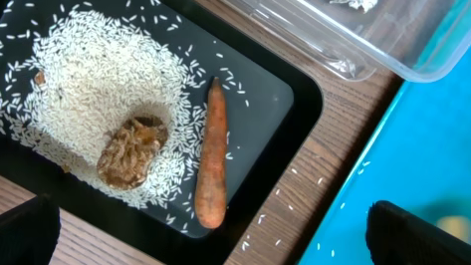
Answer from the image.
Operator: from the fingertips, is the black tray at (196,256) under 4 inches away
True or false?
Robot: False.
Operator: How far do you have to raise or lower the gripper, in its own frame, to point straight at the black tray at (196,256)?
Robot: Down by 6.8 inches.
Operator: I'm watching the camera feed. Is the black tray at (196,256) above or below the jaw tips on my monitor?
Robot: Below.
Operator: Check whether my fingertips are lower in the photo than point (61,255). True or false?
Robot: False.
